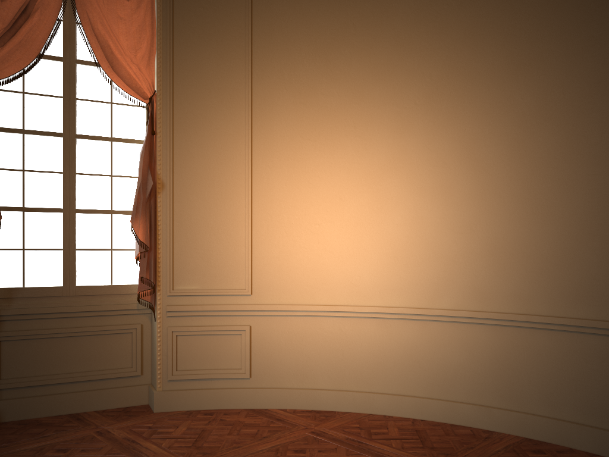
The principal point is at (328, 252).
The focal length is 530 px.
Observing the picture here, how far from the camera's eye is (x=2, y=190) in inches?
164

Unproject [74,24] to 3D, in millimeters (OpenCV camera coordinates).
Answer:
(-2107, -1891, 4361)

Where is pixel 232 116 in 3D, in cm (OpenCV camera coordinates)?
(-82, -117, 451)

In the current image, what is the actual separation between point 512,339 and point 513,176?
47.3 inches

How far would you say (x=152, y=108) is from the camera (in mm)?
4411

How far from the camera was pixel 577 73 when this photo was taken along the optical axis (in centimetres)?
361

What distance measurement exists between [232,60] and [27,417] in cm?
337

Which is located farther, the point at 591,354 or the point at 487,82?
the point at 487,82

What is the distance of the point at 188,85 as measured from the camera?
4469 mm

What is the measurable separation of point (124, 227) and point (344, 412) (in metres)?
2.45

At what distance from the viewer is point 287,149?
4.51 m

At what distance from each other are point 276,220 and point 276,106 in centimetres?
97

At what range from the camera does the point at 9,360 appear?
4.18 m

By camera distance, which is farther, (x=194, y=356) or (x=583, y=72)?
(x=194, y=356)

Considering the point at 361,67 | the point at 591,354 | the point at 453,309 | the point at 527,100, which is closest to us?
the point at 591,354

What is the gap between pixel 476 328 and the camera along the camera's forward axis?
404cm

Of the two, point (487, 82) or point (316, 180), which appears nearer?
point (487, 82)

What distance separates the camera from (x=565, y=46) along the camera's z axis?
366 centimetres

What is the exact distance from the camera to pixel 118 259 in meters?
4.54

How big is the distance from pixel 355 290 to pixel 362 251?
13.1 inches

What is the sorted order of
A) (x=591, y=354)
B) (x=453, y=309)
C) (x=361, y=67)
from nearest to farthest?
(x=591, y=354)
(x=453, y=309)
(x=361, y=67)

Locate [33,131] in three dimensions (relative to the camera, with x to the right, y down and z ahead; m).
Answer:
(-2.37, -0.97, 4.24)

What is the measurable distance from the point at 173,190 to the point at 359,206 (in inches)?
61.8
